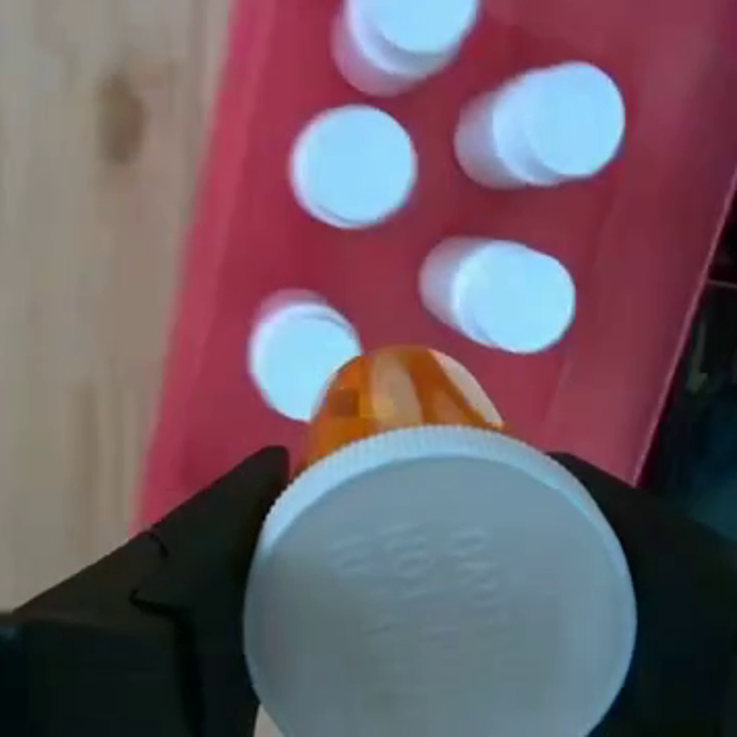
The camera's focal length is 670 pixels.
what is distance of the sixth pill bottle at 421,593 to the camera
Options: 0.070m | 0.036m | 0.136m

0.070m

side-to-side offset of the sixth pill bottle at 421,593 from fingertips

0.004m left

